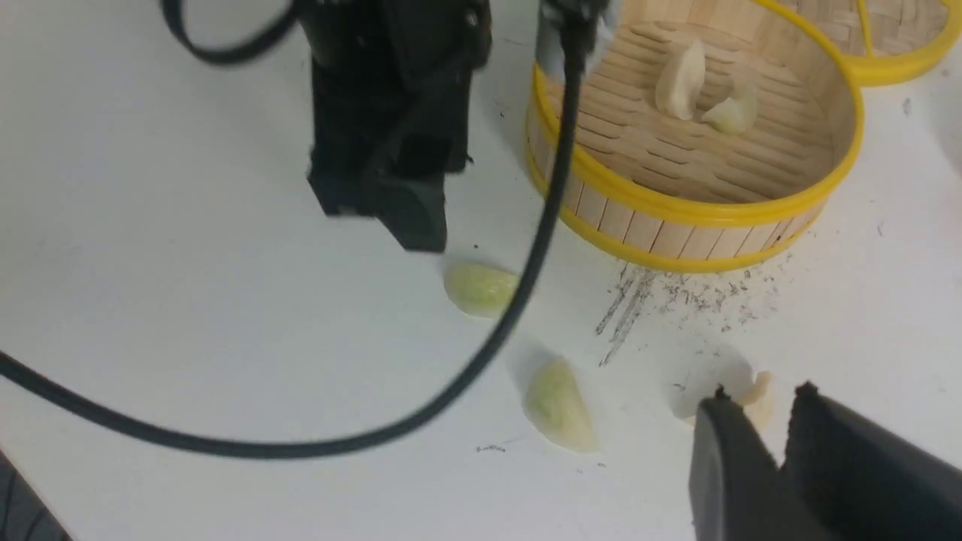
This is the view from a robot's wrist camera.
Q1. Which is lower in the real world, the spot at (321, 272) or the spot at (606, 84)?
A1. The spot at (321, 272).

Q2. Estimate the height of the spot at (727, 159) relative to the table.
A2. 0.029 m.

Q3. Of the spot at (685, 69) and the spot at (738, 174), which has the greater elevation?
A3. The spot at (685, 69).

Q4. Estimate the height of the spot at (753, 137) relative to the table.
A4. 0.029 m.

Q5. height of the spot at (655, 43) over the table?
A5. 0.031 m.

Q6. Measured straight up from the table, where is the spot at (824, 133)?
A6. 0.035 m.

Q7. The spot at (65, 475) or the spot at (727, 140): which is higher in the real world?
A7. The spot at (727, 140).

